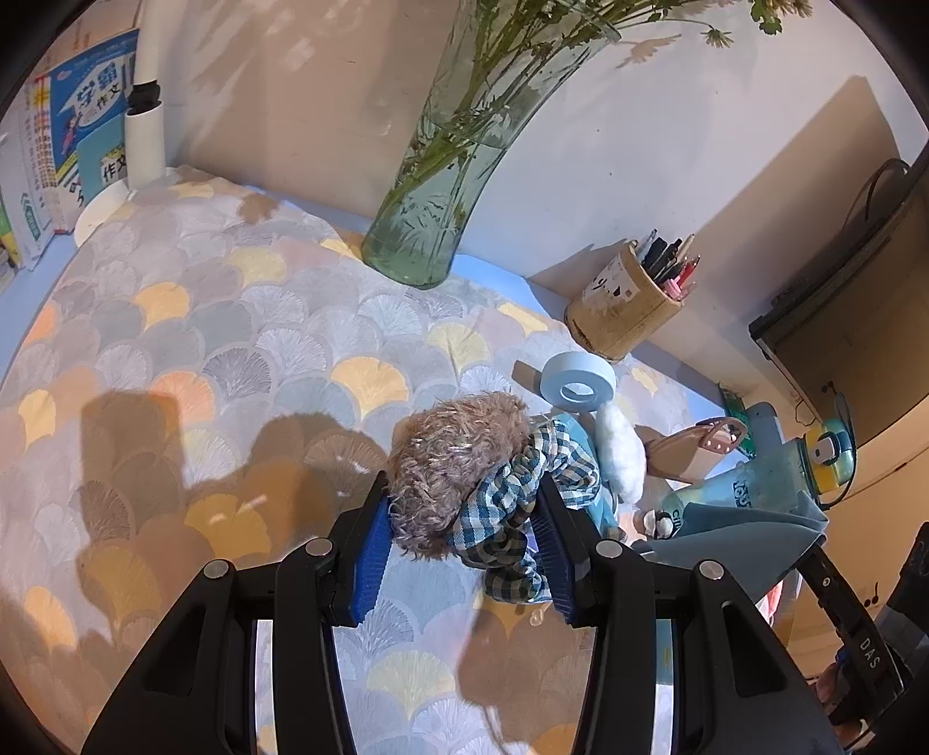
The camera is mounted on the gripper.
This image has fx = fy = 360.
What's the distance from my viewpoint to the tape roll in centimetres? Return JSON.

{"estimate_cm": 28.5}

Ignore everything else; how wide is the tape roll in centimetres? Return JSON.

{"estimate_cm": 6.4}

